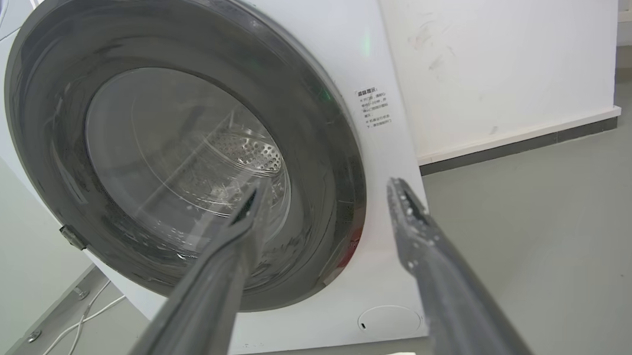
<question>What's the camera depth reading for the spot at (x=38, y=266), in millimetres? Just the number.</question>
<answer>1046</answer>
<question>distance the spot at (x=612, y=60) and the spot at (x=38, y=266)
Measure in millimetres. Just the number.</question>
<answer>1963</answer>
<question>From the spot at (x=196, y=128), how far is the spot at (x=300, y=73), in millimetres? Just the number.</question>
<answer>224</answer>
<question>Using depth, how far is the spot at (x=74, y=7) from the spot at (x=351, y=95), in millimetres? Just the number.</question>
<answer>288</answer>
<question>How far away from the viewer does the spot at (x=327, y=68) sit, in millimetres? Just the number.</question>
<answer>311</answer>
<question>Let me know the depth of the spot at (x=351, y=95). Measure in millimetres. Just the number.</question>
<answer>322</answer>
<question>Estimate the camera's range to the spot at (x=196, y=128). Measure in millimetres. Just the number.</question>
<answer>426</answer>
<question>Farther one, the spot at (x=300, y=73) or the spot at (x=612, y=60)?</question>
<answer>spot at (x=612, y=60)</answer>
